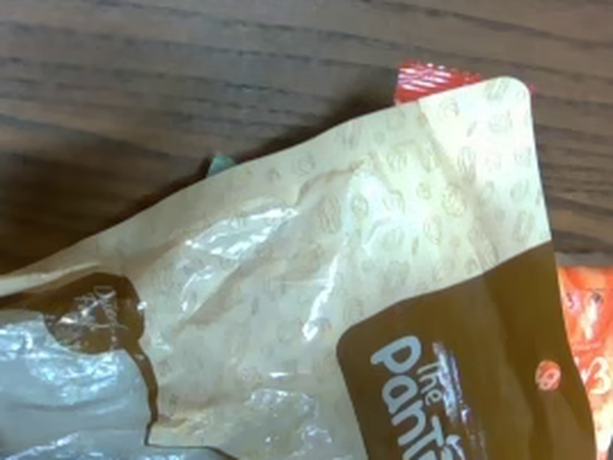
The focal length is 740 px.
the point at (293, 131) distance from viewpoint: 20.8 cm
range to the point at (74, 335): 16.7 cm
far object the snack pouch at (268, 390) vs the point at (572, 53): the point at (572, 53)
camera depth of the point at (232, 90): 20.2 cm
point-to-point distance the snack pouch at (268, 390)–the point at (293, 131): 7.5 cm
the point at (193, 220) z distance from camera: 16.6 cm
